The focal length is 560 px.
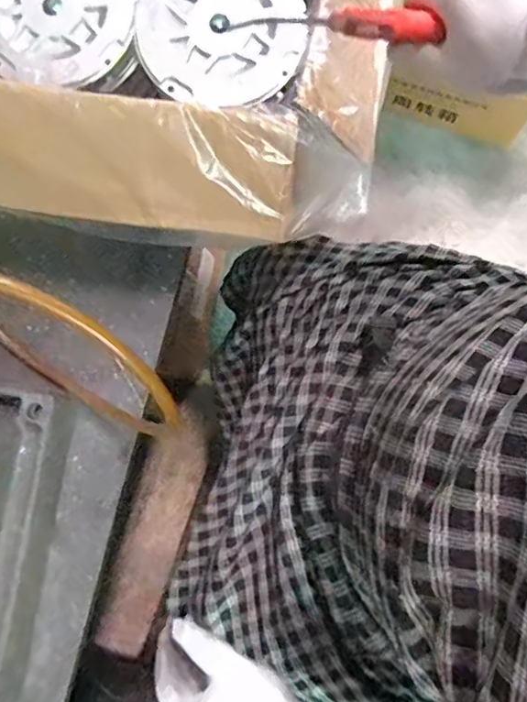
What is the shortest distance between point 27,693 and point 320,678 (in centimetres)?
28.2

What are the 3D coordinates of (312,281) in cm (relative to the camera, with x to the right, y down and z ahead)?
(5.3, -7.5, 59.5)

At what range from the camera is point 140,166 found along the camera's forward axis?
464mm

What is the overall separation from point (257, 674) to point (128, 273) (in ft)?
1.328

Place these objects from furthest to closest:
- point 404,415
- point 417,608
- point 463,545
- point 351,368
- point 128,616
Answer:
point 128,616
point 351,368
point 404,415
point 417,608
point 463,545

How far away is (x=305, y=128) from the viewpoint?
423mm

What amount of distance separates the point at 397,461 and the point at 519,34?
0.865 feet

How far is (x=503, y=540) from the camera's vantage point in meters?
0.268

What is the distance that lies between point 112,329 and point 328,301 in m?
0.239

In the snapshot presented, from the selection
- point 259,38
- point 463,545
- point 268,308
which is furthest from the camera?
point 268,308

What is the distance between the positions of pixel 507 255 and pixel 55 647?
3.772 ft

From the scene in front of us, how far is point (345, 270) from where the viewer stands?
57.4cm

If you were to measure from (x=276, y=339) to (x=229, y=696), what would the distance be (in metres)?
0.325

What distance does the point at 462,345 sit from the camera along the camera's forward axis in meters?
0.354

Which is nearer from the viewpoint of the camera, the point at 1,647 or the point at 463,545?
the point at 463,545

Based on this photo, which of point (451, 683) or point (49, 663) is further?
point (49, 663)

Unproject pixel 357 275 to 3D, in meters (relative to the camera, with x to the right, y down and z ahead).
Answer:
(0.097, -0.078, 0.566)

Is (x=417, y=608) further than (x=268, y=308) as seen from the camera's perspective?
No

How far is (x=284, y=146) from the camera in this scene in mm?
434

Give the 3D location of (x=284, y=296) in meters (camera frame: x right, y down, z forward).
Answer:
(0.024, -0.062, 0.626)

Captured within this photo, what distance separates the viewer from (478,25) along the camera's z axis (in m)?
0.315

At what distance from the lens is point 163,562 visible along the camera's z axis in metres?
0.931

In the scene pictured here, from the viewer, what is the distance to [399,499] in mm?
336
